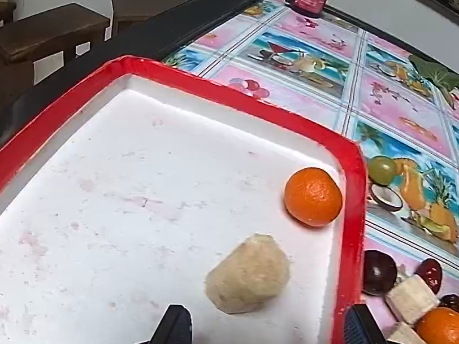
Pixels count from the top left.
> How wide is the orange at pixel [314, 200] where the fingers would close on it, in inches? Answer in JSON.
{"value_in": 1.3}
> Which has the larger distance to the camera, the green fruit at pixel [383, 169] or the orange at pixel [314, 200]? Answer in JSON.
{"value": "green fruit"}
